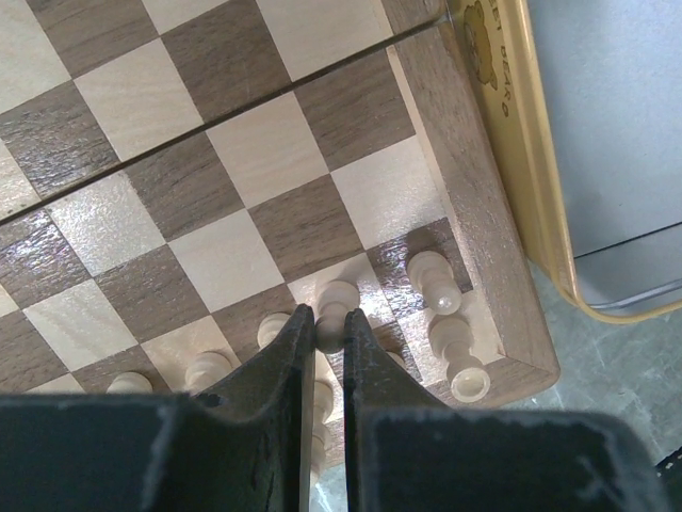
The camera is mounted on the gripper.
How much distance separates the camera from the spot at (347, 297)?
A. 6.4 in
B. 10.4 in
A
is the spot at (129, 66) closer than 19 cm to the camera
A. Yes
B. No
A
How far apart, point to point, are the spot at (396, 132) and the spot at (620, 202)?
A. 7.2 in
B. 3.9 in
B
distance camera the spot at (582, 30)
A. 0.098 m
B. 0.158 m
B
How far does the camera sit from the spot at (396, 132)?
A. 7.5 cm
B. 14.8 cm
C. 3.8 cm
B
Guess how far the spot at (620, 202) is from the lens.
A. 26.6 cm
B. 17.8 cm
B
